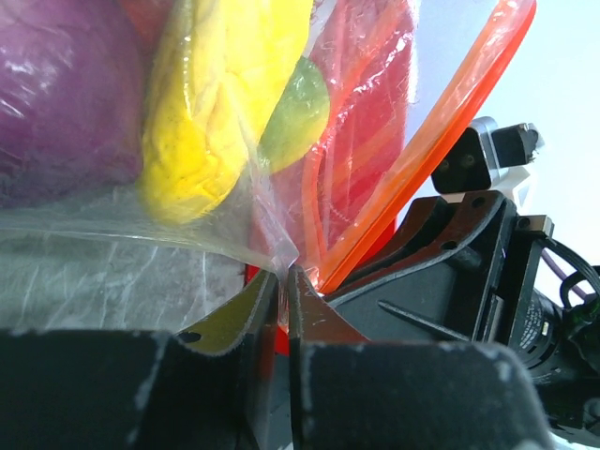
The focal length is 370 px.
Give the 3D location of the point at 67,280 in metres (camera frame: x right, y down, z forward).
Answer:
(-0.116, 0.027, 0.183)

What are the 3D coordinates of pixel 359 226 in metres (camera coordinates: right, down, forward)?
(0.026, 0.000, 0.154)

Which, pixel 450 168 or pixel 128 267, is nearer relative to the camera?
pixel 128 267

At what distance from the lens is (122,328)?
214mm

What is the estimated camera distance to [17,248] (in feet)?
0.528

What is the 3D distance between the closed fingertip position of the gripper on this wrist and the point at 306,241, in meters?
0.015

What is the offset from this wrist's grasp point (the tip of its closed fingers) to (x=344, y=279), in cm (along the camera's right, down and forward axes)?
(2.7, 0.6, 1.8)

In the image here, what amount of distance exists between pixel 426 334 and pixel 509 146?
0.126m

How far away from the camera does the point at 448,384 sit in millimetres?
31

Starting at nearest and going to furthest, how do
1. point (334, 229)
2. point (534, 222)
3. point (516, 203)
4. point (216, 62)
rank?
point (216, 62), point (334, 229), point (534, 222), point (516, 203)

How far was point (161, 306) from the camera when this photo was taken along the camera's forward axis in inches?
9.50

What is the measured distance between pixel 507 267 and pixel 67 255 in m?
0.222

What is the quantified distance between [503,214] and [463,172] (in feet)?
0.189

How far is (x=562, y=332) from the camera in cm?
21.1

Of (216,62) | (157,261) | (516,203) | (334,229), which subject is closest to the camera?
(216,62)

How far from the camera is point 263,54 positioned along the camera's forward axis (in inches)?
4.82

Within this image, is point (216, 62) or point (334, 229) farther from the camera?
point (334, 229)

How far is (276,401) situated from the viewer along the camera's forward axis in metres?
0.391

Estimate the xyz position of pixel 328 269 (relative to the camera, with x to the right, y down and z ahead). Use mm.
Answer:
(13, 18, 156)

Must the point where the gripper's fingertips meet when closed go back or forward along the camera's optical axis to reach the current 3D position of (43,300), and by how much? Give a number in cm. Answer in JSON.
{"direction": "forward", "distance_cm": 2.3}

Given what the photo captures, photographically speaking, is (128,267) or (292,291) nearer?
(292,291)

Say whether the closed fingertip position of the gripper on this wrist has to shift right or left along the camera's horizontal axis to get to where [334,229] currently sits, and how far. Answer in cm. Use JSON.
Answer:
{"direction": "right", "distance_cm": 2.1}

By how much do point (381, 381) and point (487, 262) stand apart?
0.167 m

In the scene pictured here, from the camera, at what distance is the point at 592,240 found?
630 mm

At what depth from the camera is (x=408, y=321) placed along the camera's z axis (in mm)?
166

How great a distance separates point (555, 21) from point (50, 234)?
2.828 ft
